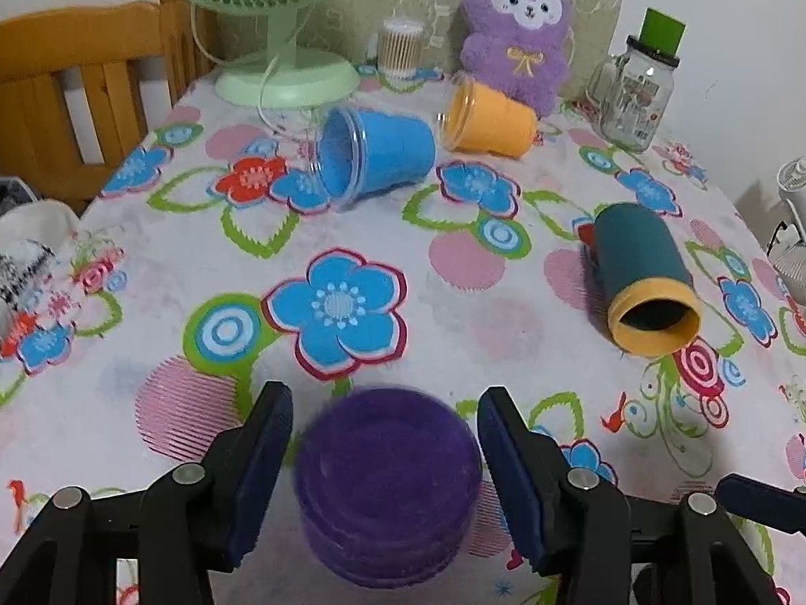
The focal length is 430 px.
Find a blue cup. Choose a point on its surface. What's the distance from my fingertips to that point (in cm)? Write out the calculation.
Where the fingertips would meet: pixel (379, 391), depth ~ 13.1 cm
Blue cup: pixel (367, 151), depth ~ 27.7 cm
Ahead = object depth - fingertip depth = 27.7 - 13.1 = 14.6 cm
Right of the fingertips ~ -0.8 cm
Down from the fingertips ~ -12.0 cm
Straight-line distance = sqrt(ahead**2 + right**2 + down**2) = sqrt(14.6**2 + (-0.8)**2 + (-12.0)**2) = 18.9 cm
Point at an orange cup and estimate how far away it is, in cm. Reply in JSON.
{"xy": [483, 119], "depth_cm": 35.1}
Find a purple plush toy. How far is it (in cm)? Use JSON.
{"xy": [514, 5], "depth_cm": 41.0}
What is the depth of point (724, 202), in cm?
43.0
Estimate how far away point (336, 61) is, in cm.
48.5
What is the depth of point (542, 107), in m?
0.47
